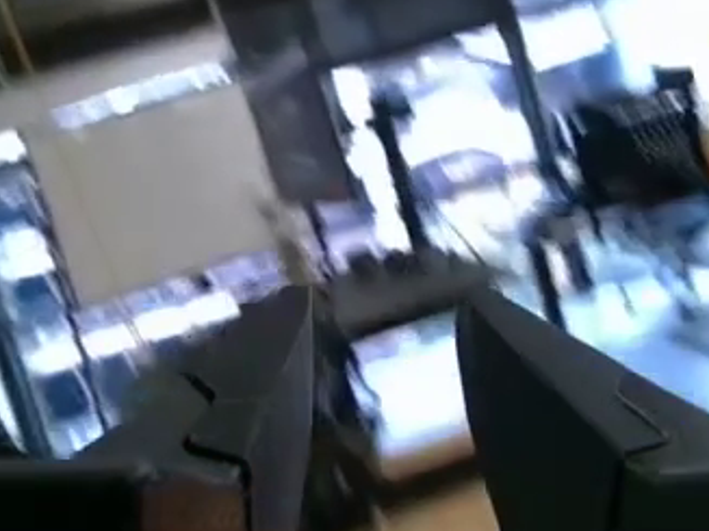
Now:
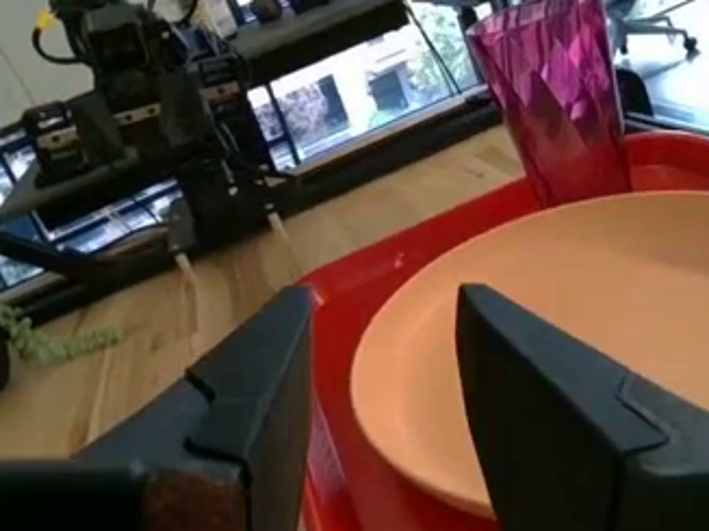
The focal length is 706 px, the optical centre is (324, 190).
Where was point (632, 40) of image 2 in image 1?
[698, 273]
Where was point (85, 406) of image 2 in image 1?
out of view
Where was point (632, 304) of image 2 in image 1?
out of view
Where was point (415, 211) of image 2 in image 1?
out of view
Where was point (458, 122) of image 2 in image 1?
hidden
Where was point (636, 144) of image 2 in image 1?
out of view
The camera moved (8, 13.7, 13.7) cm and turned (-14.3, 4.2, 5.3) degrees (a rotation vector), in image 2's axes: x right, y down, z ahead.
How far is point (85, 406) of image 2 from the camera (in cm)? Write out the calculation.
Match in image 1: out of view, so can't triangulate
Estimated depth ≈ 55.0 cm
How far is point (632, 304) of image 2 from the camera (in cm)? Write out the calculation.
Match in image 1: out of view, so can't triangulate
Estimated depth ≈ 40.4 cm
